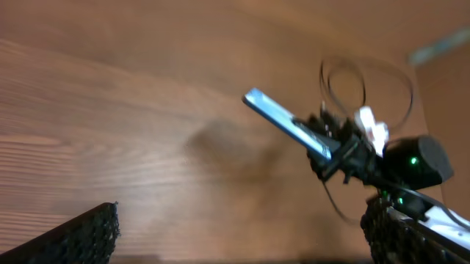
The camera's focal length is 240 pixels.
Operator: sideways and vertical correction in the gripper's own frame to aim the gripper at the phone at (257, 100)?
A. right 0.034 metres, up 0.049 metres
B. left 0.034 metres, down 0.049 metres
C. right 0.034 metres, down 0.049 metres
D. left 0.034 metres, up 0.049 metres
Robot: C
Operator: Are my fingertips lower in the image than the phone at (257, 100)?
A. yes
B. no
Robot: A
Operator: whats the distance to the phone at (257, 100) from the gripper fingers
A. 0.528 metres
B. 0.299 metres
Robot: B
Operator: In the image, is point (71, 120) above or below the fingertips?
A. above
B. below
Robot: A
